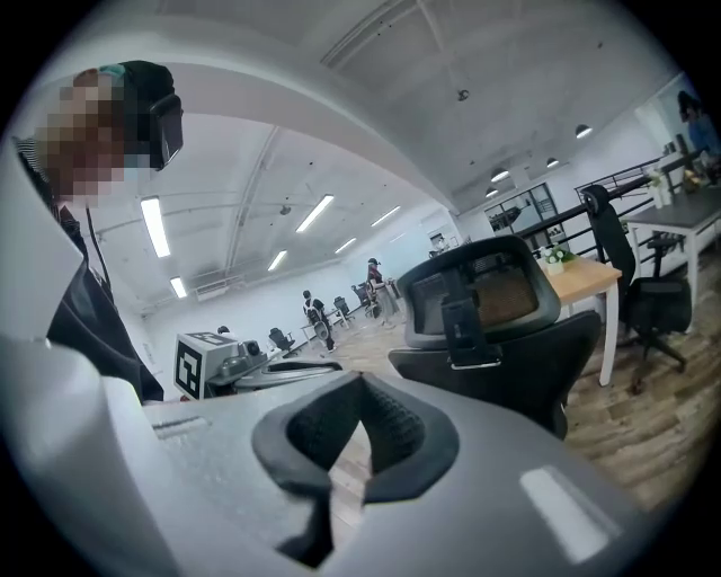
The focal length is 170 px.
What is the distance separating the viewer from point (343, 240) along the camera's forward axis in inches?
251.96

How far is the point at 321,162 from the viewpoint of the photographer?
9.532 ft

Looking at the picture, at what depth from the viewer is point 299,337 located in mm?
5570

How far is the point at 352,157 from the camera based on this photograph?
122.84 inches

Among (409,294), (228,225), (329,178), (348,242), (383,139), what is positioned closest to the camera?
(409,294)

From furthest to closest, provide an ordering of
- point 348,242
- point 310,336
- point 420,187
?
point 348,242 → point 310,336 → point 420,187

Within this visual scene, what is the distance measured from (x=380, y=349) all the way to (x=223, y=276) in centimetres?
496.3

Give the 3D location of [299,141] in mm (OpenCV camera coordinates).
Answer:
(-1000, -2366, 2151)

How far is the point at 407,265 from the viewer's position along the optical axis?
230.98 inches

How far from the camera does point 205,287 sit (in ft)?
12.89

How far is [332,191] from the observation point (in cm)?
402.9

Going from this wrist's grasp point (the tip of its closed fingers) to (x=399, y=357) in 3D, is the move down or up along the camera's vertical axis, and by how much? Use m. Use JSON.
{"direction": "down", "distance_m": 0.137}

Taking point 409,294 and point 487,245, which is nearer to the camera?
point 487,245

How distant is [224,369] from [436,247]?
6.26m

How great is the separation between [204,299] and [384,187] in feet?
21.13

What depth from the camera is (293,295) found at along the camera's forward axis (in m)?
5.81

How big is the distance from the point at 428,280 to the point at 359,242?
6263 mm

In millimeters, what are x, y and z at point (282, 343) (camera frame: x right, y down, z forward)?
(-2601, 1803, 5179)

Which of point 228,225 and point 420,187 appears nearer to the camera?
point 420,187

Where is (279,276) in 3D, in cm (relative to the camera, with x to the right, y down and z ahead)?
(-289.1, -41.7, 571.7)

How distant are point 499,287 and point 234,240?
4553 mm

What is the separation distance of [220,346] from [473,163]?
679.1cm

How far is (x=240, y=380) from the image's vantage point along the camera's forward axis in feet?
0.48

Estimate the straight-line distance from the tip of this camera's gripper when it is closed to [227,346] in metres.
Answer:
0.17

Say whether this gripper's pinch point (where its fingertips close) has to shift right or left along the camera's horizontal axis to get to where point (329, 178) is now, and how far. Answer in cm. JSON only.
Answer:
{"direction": "left", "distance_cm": 72.5}

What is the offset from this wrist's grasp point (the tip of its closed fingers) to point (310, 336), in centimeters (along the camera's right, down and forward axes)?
(-166.1, 152.0, 524.1)

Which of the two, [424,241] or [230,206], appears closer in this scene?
[230,206]
